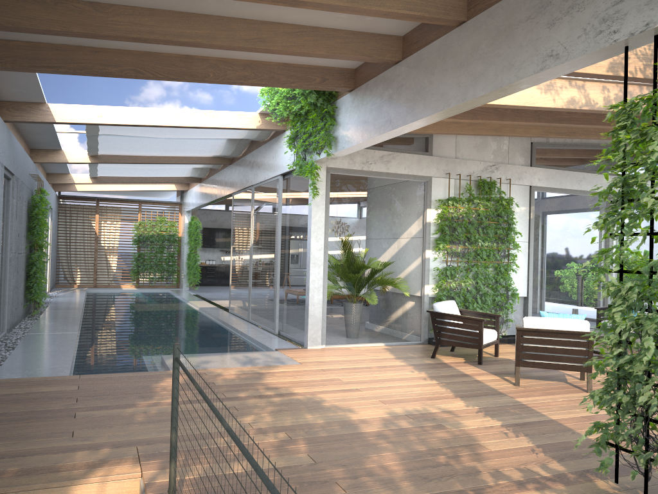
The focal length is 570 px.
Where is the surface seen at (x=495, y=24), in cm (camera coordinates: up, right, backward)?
(177, 132, -453)

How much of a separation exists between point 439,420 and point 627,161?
256cm

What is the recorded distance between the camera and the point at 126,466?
361 centimetres

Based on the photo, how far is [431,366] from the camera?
7.19m

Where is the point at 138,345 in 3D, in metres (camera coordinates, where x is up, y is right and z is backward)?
(-1.49, -2.89, -8.65)

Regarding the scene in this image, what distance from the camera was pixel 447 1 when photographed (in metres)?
4.84

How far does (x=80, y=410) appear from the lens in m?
4.79

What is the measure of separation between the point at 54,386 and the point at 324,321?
383cm

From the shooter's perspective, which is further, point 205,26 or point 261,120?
point 261,120

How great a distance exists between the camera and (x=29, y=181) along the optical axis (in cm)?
1095

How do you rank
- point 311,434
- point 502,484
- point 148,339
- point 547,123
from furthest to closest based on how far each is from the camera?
1. point 148,339
2. point 547,123
3. point 311,434
4. point 502,484

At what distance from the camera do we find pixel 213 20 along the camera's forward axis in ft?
17.1

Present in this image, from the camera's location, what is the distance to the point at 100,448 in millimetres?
3915

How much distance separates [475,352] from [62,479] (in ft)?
20.3

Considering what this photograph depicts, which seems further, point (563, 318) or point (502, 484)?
point (563, 318)

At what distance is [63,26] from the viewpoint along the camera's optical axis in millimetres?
4737

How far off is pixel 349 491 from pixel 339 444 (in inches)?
32.6

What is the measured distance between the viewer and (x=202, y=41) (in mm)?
5173

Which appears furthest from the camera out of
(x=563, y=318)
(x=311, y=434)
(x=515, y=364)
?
(x=515, y=364)

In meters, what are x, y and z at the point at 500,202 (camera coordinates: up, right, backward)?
(0.73, 2.80, -9.28)

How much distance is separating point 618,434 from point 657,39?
2.33 meters

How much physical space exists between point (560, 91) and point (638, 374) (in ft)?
15.9

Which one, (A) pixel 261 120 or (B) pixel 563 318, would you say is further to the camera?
(A) pixel 261 120
